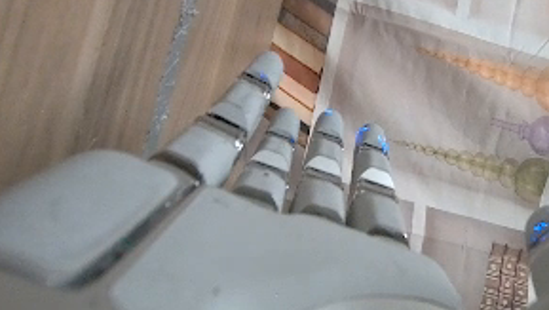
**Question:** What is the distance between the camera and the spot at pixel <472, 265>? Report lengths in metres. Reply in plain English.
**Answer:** Roughly 0.502 m.

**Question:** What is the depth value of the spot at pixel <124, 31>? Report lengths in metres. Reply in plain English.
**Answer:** It's roughly 0.216 m from the lens.

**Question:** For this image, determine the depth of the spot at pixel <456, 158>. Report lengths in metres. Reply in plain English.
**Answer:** Approximately 0.502 m.

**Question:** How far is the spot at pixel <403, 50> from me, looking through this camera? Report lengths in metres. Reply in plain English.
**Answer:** Depth: 0.499 m.

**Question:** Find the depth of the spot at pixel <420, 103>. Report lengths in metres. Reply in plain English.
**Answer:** Maybe 0.503 m.

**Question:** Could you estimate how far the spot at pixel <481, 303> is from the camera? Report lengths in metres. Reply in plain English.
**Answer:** Somewhere near 0.502 m.

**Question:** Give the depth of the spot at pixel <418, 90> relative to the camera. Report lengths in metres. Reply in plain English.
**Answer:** The depth is 0.501 m.

